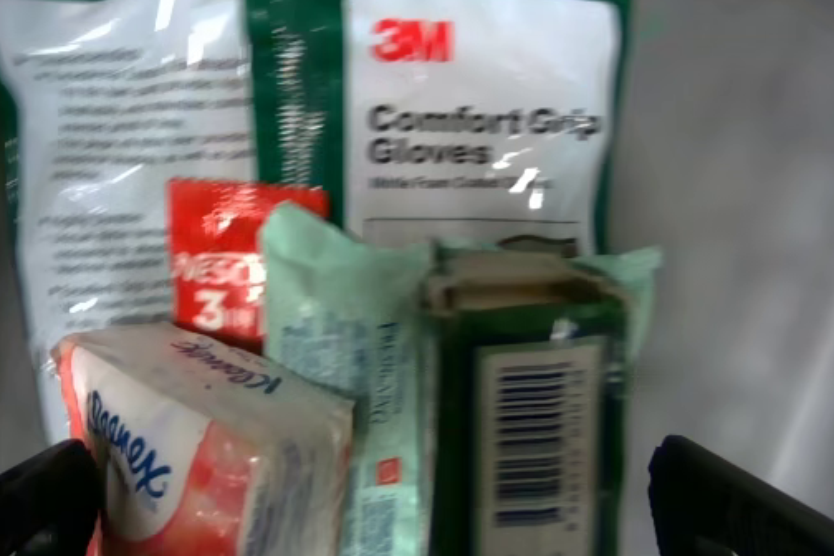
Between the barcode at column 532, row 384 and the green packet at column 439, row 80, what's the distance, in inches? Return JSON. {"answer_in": 2.7}
